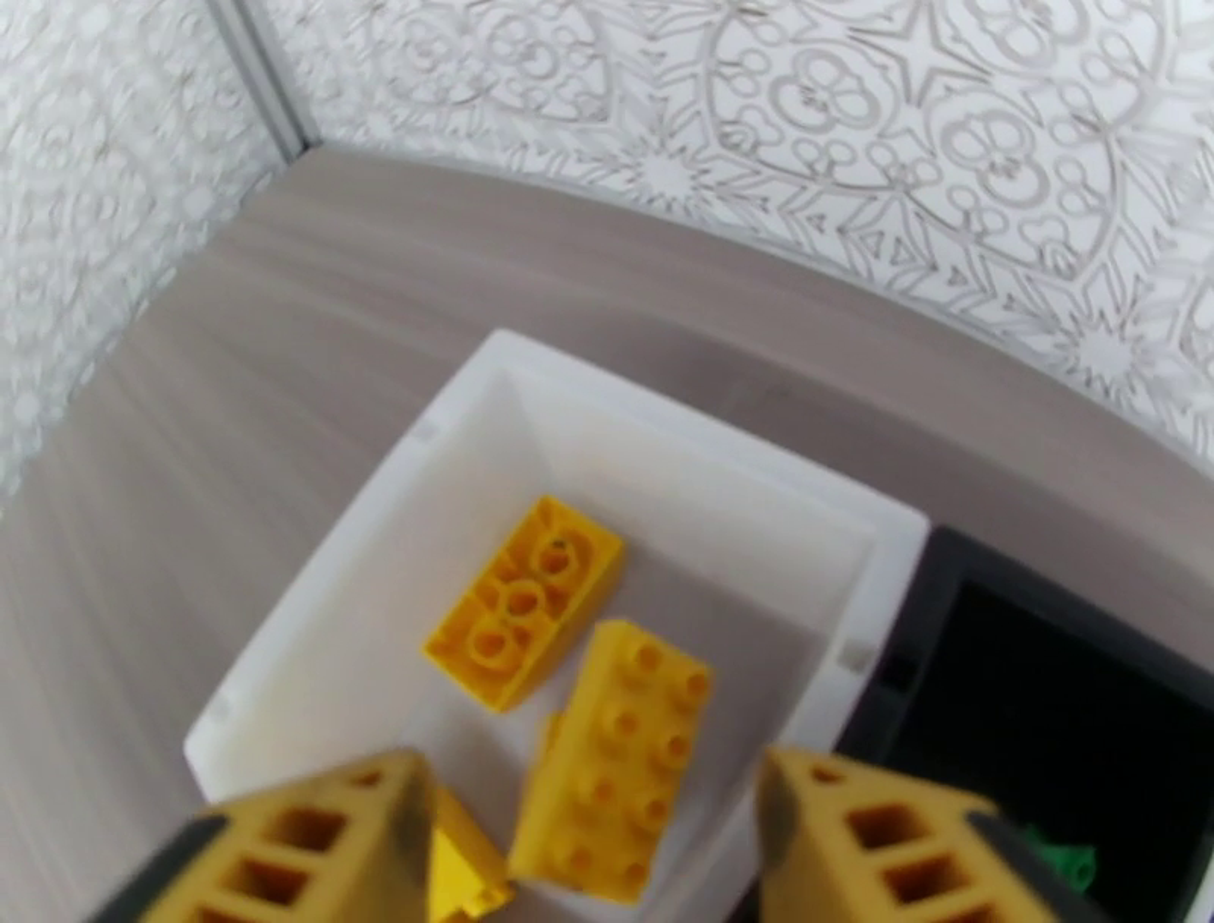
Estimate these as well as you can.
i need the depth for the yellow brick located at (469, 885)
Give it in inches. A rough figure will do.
The depth is 5 in.

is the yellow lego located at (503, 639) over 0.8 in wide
yes

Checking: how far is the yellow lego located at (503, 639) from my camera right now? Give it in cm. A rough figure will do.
The depth is 19 cm.

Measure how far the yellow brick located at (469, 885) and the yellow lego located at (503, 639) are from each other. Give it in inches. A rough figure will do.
Estimated: 3 in.

